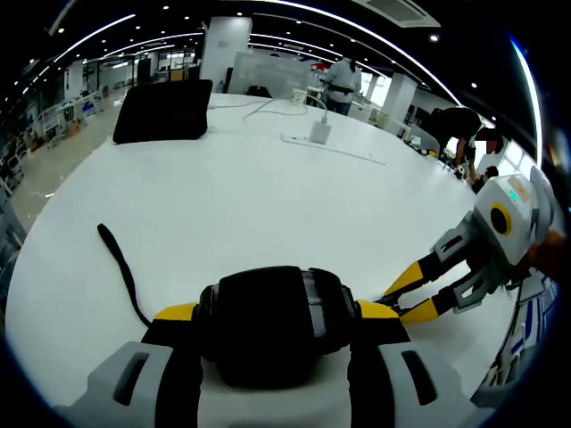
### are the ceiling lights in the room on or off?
on

### distance camera the point at (407, 199)
14 inches

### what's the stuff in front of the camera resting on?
a white tabletop

### Distance of the point at (275, 233) from the lens?
8 inches

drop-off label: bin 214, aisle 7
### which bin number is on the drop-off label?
The label says bin 214.

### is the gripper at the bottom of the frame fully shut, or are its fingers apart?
Its fingers are apart, with a black object between them.

